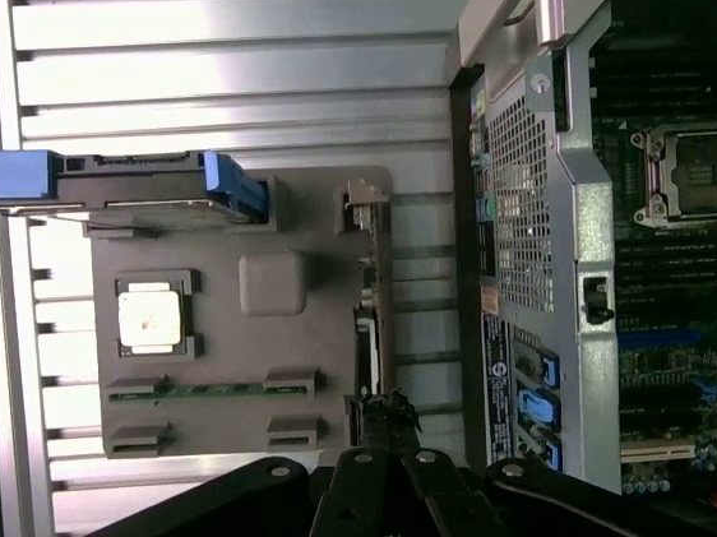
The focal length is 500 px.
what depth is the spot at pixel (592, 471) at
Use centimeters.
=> approx. 21.1 cm
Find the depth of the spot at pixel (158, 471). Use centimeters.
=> approx. 37.5 cm
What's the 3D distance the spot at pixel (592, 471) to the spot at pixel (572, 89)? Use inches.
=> approx. 6.5 in
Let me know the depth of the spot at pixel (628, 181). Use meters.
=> approx. 0.356 m
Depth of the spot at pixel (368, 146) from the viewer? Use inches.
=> approx. 14.6 in
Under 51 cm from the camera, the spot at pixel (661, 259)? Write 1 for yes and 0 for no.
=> 1
